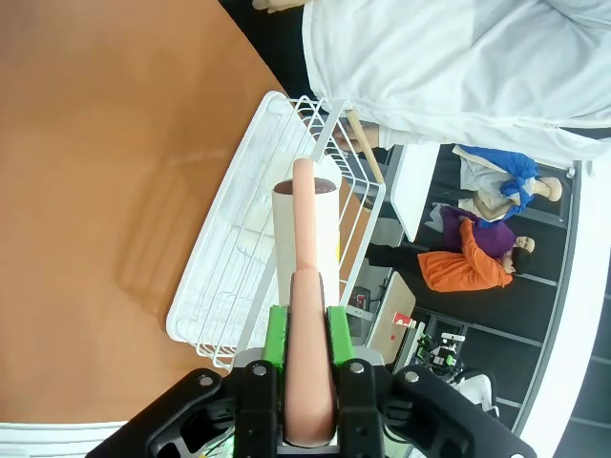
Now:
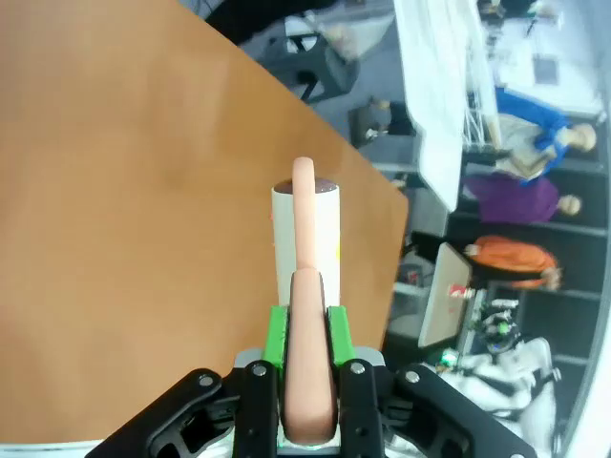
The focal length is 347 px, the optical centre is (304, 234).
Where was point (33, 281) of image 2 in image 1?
[3, 241]
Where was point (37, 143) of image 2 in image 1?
[36, 92]
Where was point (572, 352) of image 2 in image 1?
[506, 396]
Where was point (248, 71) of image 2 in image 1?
[255, 66]
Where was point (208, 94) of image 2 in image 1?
[214, 81]
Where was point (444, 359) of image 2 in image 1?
hidden
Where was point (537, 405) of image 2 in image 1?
hidden
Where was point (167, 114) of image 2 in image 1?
[171, 92]
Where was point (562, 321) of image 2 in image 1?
[501, 362]
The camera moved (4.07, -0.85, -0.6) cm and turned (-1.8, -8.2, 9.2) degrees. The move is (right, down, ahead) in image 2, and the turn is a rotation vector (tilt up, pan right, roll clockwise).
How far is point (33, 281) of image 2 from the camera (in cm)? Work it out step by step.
In image 1: (3, 241)
Lens distortion: too large to triangulate
Depth by eye ≈ 28.6 cm
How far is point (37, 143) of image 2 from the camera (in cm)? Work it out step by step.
In image 1: (36, 92)
Lens distortion: too large to triangulate
Depth by eye ≈ 27.2 cm
